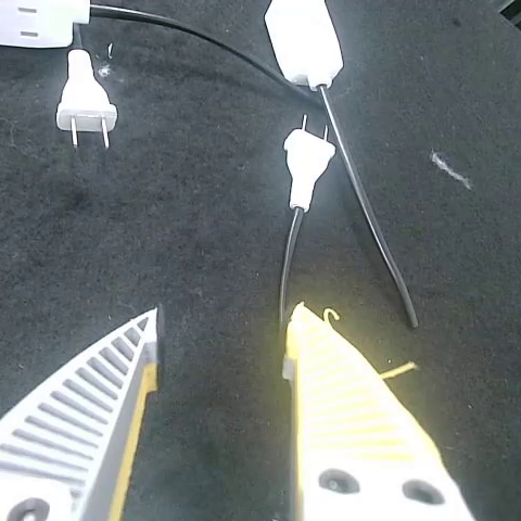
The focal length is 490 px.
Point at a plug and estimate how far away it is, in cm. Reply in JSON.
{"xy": [85, 109], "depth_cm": 20.0}
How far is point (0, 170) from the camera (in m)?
0.190
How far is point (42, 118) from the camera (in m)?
0.204
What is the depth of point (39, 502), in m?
0.067
